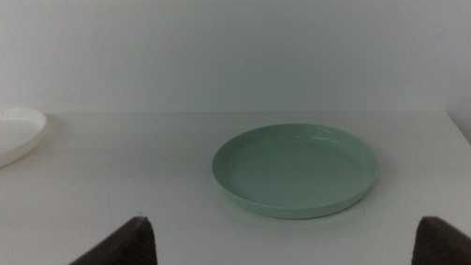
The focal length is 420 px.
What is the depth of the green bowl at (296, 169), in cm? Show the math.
Actual size ≈ 18.4 cm
Edges: (213, 171), (377, 171)
Apparent size = 377 - 213 = 164 px
Depth = focal length * actual size / apparent size = 420 * 18.4 / 164 = 47.1 cm
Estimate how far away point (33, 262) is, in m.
0.370
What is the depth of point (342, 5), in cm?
57.7
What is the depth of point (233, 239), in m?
0.392
